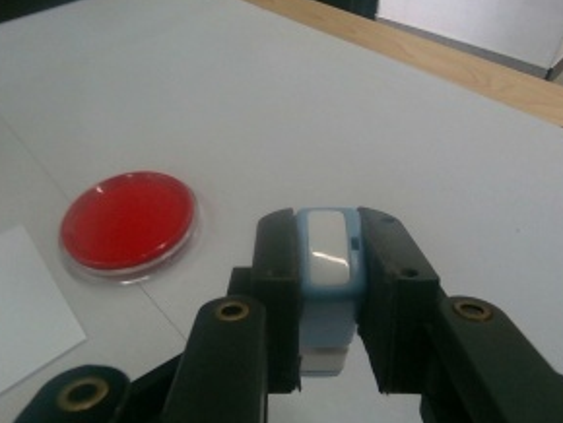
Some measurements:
depth from camera for the round red dish
Reply in plain English.
The round red dish appears at a camera distance of 24.4 centimetres.
depth from camera for the white table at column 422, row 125
Reply in plain English.
The white table appears at a camera distance of 32.0 centimetres.
Grasp planning: width of the round red dish? Reply in plain English.
Edge to edge, the round red dish spans 7.7 centimetres.
